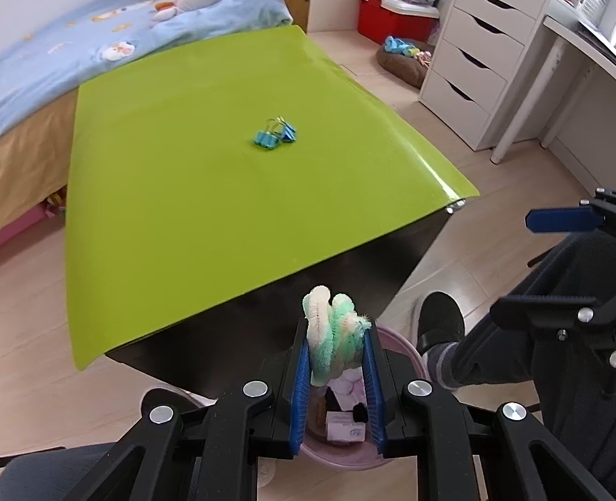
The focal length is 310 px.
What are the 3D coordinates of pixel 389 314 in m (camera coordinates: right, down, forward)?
(0.177, 0.141, 0.650)

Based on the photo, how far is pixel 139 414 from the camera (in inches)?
19.83

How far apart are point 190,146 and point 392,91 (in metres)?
1.123

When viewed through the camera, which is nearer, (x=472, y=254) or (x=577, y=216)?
(x=577, y=216)

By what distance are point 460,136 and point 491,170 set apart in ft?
0.599

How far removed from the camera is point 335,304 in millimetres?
113

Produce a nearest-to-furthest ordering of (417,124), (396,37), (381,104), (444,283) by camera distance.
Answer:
(381,104) < (444,283) < (417,124) < (396,37)

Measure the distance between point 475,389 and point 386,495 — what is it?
30.3 centimetres

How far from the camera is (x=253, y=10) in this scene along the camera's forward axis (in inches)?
21.47

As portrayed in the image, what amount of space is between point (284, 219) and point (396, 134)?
0.204 metres

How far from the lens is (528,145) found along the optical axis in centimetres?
109.4

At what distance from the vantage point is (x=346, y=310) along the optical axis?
0.112 metres

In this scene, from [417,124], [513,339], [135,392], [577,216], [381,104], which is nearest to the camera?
[577,216]

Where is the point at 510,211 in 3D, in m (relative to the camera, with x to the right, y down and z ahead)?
(0.664, -0.131, 0.854)

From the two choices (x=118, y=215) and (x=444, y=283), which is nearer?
(x=118, y=215)

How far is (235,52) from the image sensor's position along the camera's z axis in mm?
489

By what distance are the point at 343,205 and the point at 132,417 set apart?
1.949 feet

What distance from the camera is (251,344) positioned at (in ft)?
1.211

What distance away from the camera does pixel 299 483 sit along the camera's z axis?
0.453m

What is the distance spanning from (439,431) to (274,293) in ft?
0.727

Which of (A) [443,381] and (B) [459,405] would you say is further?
(A) [443,381]

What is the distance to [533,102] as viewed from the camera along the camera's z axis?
715 millimetres

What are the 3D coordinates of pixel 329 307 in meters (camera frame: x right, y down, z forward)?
(0.007, 0.021, 0.110)
